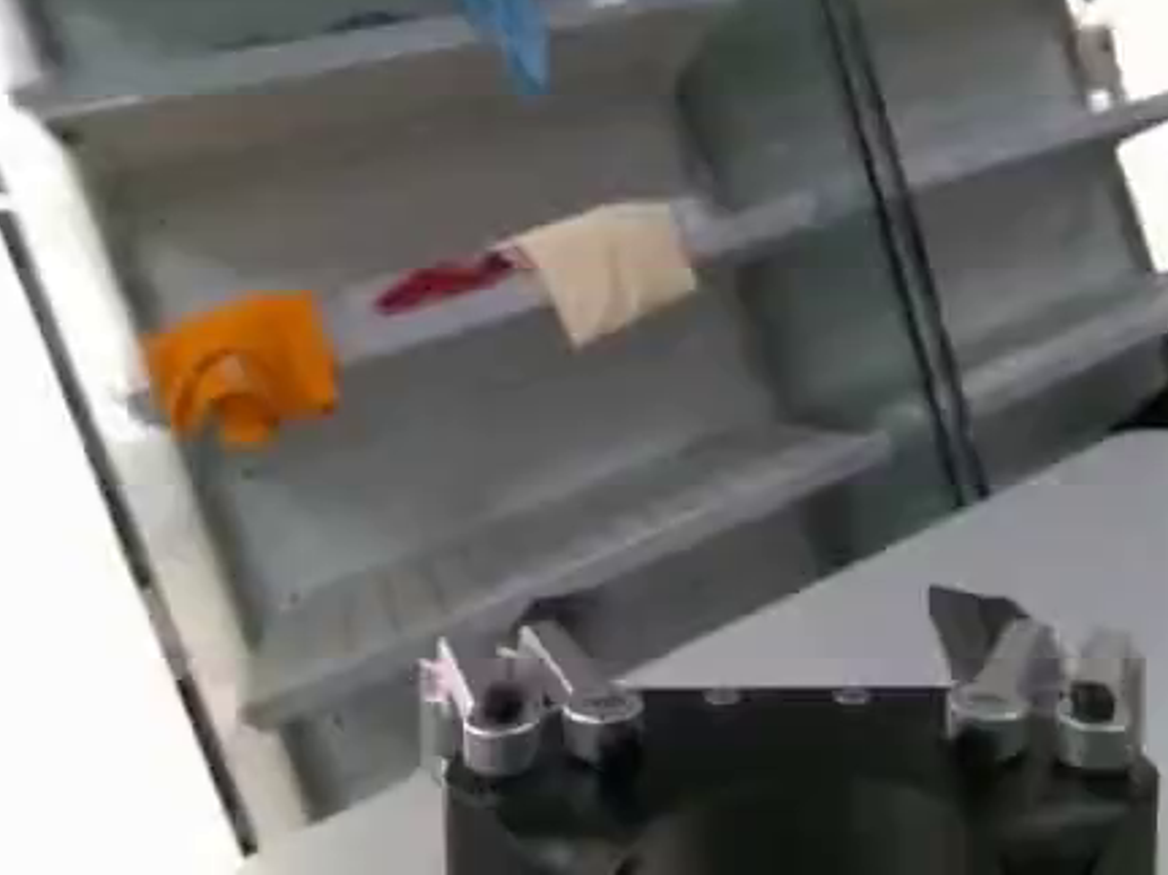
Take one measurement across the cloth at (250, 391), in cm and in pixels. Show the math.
True size: about 15.8 cm
Edges: (220, 307), (268, 440)
Apparent size = sqrt((268 - 220)^2 + (440 - 307)^2) = 141 px
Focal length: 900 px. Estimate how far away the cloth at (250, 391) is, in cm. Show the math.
Depth = focal length * true size / apparent size = 900 * 15.8 / 141 = 100.9 cm
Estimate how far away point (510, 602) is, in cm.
109.7
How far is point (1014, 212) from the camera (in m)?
1.897
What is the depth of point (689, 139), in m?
1.613
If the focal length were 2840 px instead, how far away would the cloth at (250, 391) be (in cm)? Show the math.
Depth = focal length * true size / apparent size = 2840 * 15.8 / 141 = 318.2 cm
